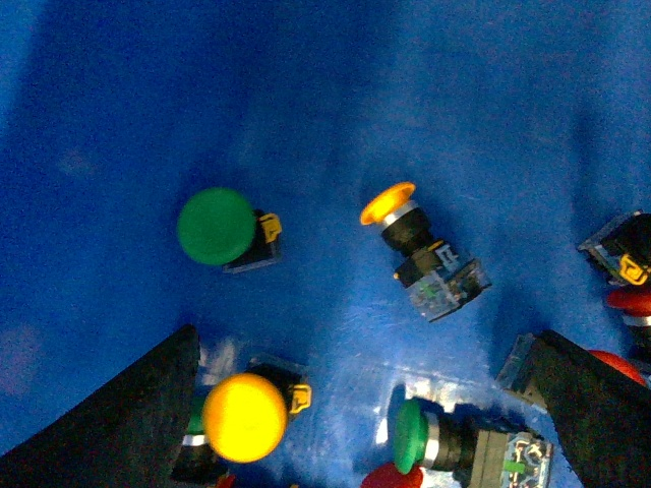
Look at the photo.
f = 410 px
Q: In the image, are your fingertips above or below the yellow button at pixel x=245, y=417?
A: Above.
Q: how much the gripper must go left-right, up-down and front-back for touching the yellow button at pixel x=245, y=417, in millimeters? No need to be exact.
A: Left by 43 mm, down by 81 mm, forward by 38 mm.
